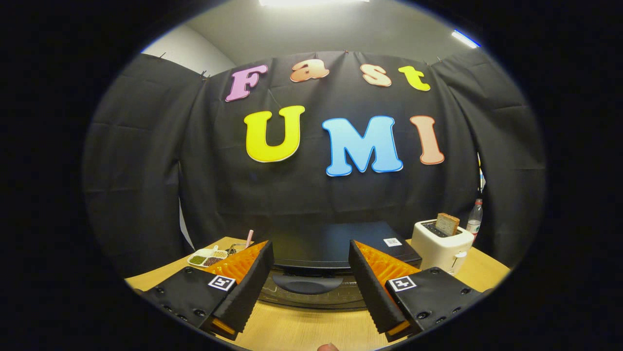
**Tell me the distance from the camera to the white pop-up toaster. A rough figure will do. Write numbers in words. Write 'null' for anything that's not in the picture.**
Two hundred fifty-one millimetres.

